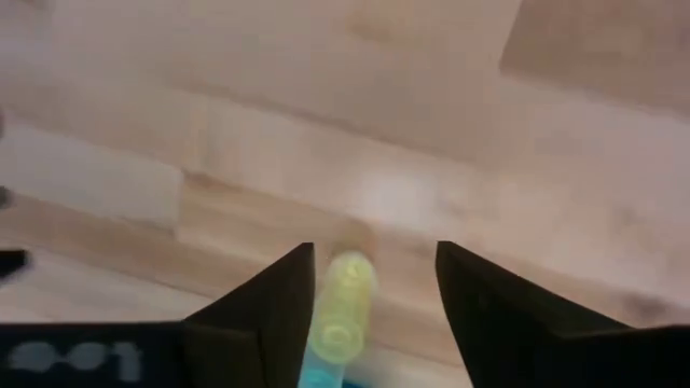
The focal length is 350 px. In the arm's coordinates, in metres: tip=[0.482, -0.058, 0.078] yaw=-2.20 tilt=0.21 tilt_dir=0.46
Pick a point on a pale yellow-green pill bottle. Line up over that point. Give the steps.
Pale yellow-green pill bottle: at (339, 330)
Where the gripper would land: (395, 197)
Error right in the image ~ -0.016 m
Error up in the image ~ -0.039 m
Image right, in the arm's axes = (cos(yaw), sin(yaw)) = (cos(-2.20), sin(-2.20)) = (-0.589, -0.808)
Image up, in the arm's axes = (-sin(yaw), cos(yaw)) = (0.808, -0.589)
Move = error right * image right + error up * image up = -0.016 * (-0.589, -0.808) + (-0.039) * (0.808, -0.589) = (-0.022, 0.036) m
Goal = tip + move = (0.482, -0.058) + (-0.022, 0.036) = (0.460, -0.022) m
Distance to move = sqrt((-0.022)**2 + 0.036**2) = 0.042 m
Lined up before the move (within 0.02 m)? 0.042 >= 0.02, so no
